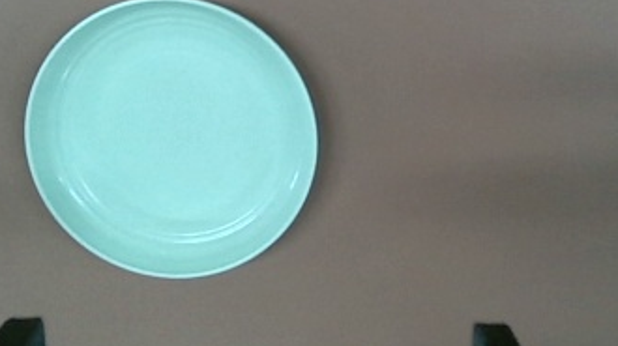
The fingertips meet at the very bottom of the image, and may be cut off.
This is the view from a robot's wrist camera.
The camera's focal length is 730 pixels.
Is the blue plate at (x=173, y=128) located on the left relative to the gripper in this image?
yes
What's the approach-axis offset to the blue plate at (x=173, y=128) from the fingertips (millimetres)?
346mm
